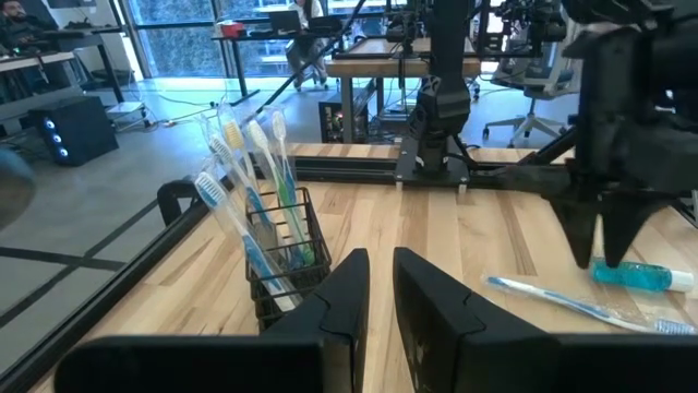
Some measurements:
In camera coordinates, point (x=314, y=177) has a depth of 0.670 m.
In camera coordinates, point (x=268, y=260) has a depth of 0.321 m.
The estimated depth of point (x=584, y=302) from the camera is 0.374 m.
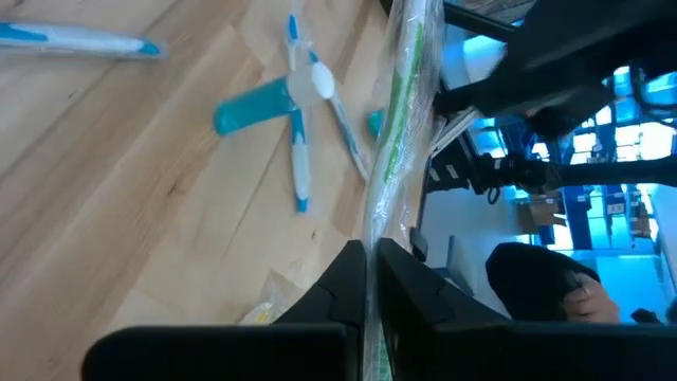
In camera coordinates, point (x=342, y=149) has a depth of 0.379 m.
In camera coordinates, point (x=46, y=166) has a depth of 0.165 m.
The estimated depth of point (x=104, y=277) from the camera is 0.178 m.
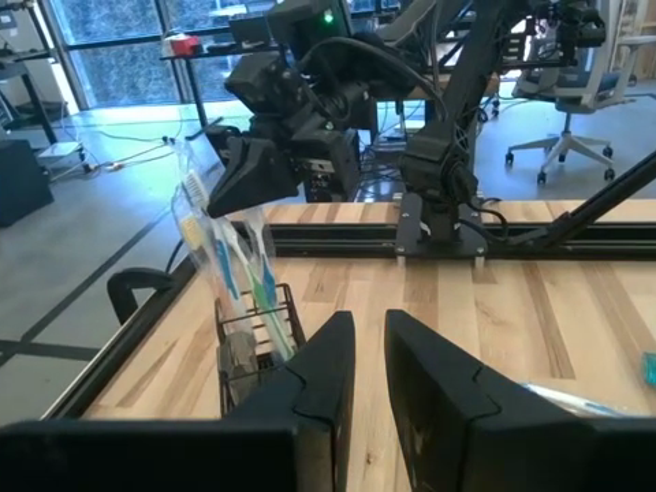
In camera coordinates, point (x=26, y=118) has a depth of 4.026 m.
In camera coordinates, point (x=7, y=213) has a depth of 3.039 m.
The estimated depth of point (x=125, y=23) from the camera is 4.514 m.
